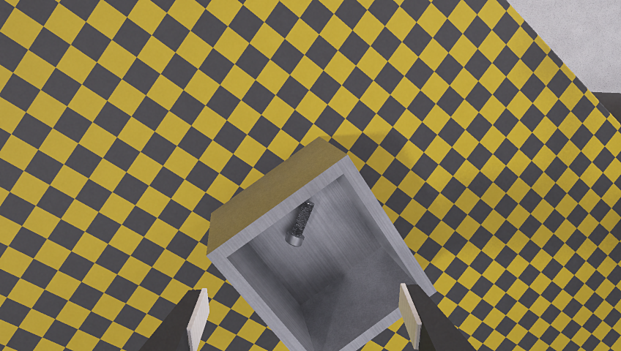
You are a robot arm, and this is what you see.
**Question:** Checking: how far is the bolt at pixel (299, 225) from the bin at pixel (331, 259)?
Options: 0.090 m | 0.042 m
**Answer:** 0.042 m

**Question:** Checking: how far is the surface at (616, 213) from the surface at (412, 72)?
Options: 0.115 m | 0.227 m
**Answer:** 0.227 m

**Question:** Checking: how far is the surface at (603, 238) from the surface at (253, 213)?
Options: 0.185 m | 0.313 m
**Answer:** 0.313 m

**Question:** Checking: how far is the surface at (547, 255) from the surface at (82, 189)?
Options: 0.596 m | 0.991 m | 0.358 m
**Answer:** 0.358 m

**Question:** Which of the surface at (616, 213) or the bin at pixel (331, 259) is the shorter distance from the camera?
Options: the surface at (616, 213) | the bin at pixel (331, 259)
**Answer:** the bin at pixel (331, 259)

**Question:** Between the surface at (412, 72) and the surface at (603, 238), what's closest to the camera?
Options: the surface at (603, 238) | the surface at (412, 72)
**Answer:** the surface at (412, 72)

